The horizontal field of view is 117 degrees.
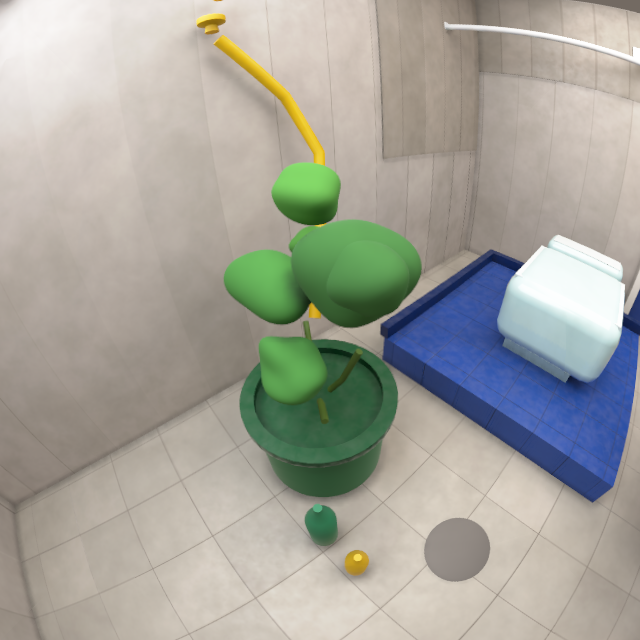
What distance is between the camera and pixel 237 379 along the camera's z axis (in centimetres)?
160.1

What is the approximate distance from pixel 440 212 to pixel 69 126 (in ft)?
7.575

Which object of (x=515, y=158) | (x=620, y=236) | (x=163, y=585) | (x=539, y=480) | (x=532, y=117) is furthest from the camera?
(x=515, y=158)

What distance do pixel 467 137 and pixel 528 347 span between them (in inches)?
67.76

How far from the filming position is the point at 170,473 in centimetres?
117.6

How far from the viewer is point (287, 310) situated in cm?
69.1

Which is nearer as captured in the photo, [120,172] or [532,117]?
[120,172]

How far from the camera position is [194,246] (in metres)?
1.138

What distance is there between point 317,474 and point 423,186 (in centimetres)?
183.7

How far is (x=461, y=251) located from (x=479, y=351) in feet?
5.163

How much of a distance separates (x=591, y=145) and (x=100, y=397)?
326.4 centimetres

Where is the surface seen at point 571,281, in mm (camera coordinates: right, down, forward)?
(1189, -182, 1144)

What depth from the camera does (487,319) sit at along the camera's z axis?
1.628 m

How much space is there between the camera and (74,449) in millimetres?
1082

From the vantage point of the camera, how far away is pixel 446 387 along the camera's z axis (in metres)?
1.359

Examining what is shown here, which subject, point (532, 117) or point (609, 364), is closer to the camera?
point (609, 364)

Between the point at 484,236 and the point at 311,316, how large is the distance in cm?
211.6

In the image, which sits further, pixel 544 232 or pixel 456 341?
pixel 544 232

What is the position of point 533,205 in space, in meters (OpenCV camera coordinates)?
(1.697, -0.910, 1.979)

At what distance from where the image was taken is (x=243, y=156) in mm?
1089

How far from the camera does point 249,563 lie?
2.871 feet

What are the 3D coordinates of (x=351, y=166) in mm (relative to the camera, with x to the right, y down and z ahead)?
(159, -775, 1451)

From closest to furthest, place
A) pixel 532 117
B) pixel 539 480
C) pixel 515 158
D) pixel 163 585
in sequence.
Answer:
pixel 163 585
pixel 539 480
pixel 532 117
pixel 515 158
